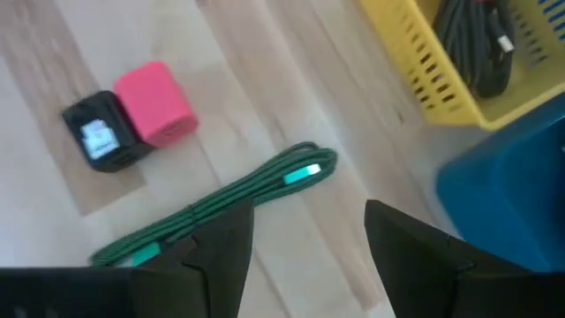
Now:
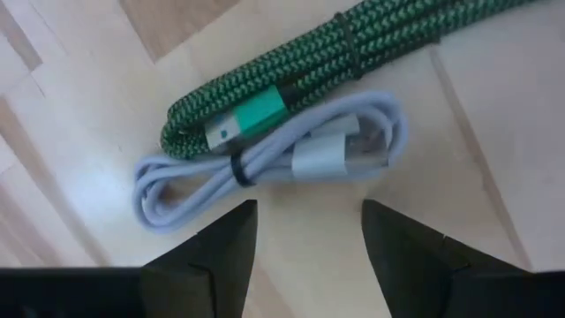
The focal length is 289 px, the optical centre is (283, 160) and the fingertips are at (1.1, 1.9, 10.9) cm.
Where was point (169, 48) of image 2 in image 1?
[93, 209]
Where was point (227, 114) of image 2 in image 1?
[128, 256]
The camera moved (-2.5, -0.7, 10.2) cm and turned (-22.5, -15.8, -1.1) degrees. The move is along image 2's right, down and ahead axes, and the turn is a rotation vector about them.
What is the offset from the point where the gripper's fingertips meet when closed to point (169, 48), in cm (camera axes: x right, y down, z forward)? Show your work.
Match in image 1: (93, 209)
Lens distortion: small
With the camera's turn undone = (93, 209) rotated by (22.5, 15.8, 1.1) degrees = (191, 92)
Shift in y = 92 − 48 = 44 px
Pixels from centre = 92 − 160 = -68 px
Depth = (focal length × move down − pixels from centre × move ahead) / shift = (289 × (-0.7) − (-68) × 10.2) / 44 = (-202.3 − (-693.6)) / 44 = 491.3 / 44 = 11.2 cm
Right of the camera = (x − centre x) × depth / focal length = (169 − 283) × 11.2 / 289 = -4.4 cm
Down from the camera = (y − centre y) × depth / focal length = (48 − 160) × 11.2 / 289 = -4.3 cm
Offset = (right, down, depth) − fingertips = (-4.4, -4.3, 11.2) − (1.1, 1.9, 10.9) = (-5.5, -6.2, 0.3) cm
Between the fingers? no
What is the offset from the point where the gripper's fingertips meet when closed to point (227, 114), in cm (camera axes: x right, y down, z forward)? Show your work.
Match in image 1: (128, 256)
Lens distortion: small, but the shift is too small to rely on once the turn is undone
Depth ≈ 9.6 cm
Right of the camera = (x − centre x) × depth / focal length = (227 − 283) × 9.6 / 289 = -1.9 cm
Down from the camera = (y − centre y) × depth / focal length = (114 − 160) × 9.6 / 289 = -1.5 cm
Offset = (right, down, depth) − fingertips = (-1.9, -1.5, 9.6) − (1.1, 1.9, 10.9) = (-3.0, -3.4, -1.3) cm
Between the fingers? no
